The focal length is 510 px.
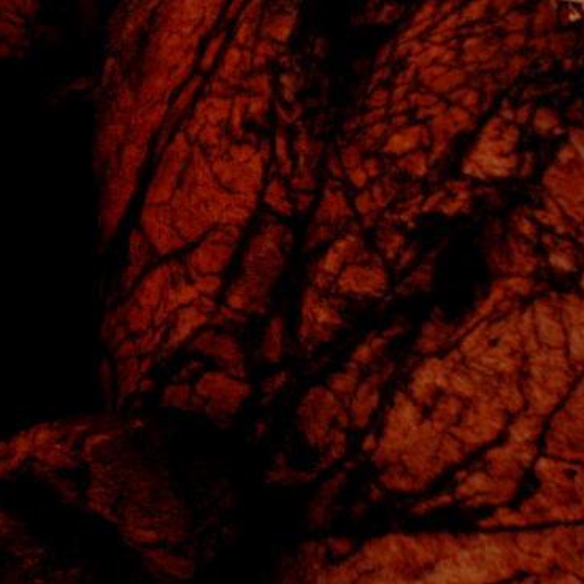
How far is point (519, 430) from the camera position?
28.9ft

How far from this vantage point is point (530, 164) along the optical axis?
7.34m

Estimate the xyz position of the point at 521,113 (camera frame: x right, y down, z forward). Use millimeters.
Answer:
(3553, -2768, 7369)

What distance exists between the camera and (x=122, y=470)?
873 cm

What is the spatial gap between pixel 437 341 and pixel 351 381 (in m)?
1.77

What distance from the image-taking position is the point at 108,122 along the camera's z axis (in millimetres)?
13979

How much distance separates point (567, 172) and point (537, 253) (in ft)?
4.29

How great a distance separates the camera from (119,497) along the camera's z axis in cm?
877

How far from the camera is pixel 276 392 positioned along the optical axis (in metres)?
9.92

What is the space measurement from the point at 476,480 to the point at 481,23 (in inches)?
312

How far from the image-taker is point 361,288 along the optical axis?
844cm

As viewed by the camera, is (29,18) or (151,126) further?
(29,18)

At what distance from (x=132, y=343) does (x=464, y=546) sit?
7.41 m

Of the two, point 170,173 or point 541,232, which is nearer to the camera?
point 541,232

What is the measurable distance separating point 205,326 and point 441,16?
7.23 meters

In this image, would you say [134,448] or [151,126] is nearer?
[134,448]

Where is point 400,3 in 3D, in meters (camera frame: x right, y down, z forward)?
(2.14, -5.67, 9.24)

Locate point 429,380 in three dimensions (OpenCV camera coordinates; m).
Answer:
(2.42, 1.49, 9.00)

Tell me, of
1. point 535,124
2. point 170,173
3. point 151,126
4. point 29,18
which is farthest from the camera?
point 29,18

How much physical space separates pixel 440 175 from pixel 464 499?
5.80m

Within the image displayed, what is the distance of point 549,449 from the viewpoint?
879cm

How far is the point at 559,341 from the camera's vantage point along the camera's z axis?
800cm

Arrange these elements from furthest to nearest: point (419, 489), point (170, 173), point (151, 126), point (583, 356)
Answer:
point (151, 126)
point (170, 173)
point (419, 489)
point (583, 356)
